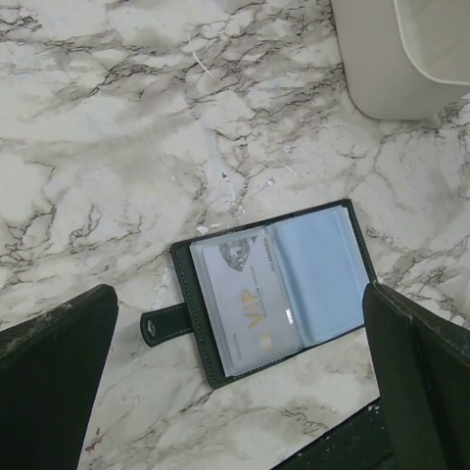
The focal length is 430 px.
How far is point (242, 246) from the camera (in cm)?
30.6
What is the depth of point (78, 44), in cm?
30.1
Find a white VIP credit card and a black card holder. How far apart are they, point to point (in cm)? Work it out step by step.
White VIP credit card: at (257, 328), depth ≈ 30.0 cm
Black card holder: at (170, 322), depth ≈ 28.8 cm
Difference across the image ≈ 5.9 cm
Depth difference = 30.0 - 28.8 = 1.2 cm
Straight-line distance = sqrt(difference across the image^2 + depth difference^2) = sqrt(5.9^2 + 1.2^2) = 6.0 cm
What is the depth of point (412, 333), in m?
0.106
